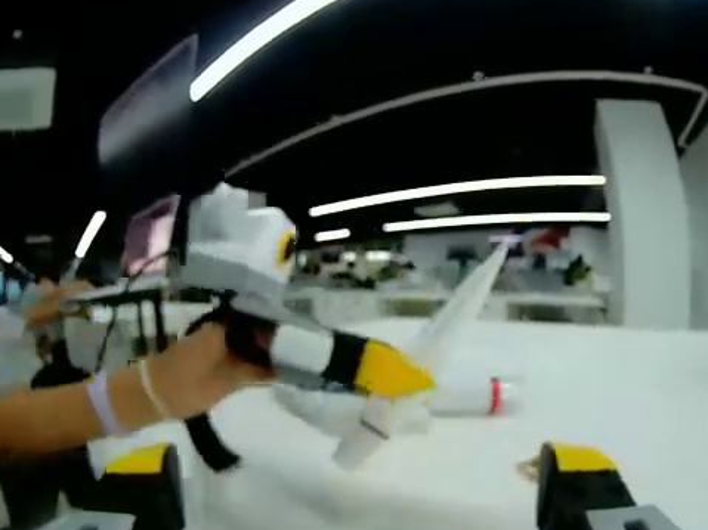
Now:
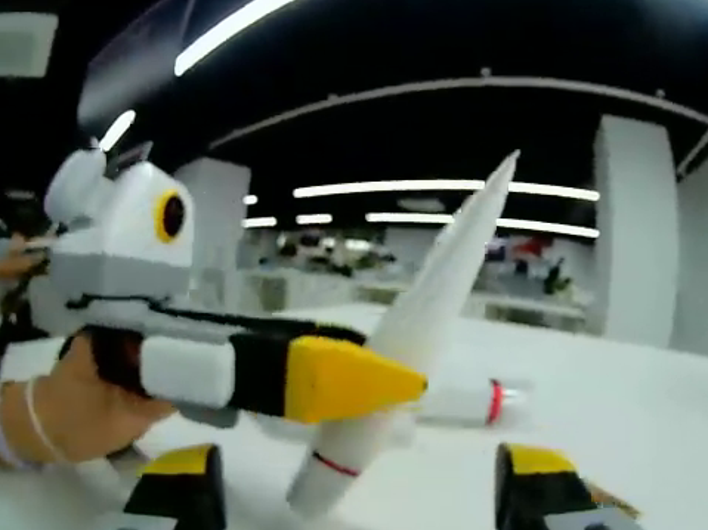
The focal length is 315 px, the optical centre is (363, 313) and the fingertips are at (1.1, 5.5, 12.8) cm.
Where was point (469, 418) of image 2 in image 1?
[475, 410]
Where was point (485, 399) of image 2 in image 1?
[487, 394]
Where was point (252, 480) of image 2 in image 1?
[294, 460]
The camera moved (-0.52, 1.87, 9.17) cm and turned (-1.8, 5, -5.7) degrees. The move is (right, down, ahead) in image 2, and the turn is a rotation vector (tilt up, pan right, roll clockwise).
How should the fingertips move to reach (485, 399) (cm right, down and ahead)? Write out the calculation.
In image 1: (487, 394)
Lens distortion: small
Without the rotation = (487, 394) rotated by (1.8, -5, 5.7) degrees = (448, 392)
Shift in x = 448 - 485 = -37 px
Pixels from centre = 448 - 363 = 85 px
Depth = (focal length * move right - pixels from centre * move ahead) / shift = (315 * (-0.52) - 85 * 9.17) / (-37) = (-163.8 - 779.45) / (-37) = -943.25 / (-37) = 25.5 cm
Right of the camera: about 10.8 cm
Down from the camera: about 7.6 cm
Offset = (right, down, depth) - fingertips = (10.8, 7.6, 25.5) - (1.1, 5.5, 12.8) = (9.7, 2.1, 12.7) cm
Would the fingertips close on that exact spot? no
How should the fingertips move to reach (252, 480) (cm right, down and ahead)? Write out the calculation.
In image 1: (294, 460)
Lens distortion: too large to triangulate
Depth by eye: about 17.0 cm
Right of the camera: about -7.0 cm
Down from the camera: about 10.6 cm
Offset = (right, down, depth) - fingertips = (-7.0, 10.6, 17.0) - (1.1, 5.5, 12.8) = (-8.1, 5.1, 4.2) cm
Would the fingertips close on that exact spot? no
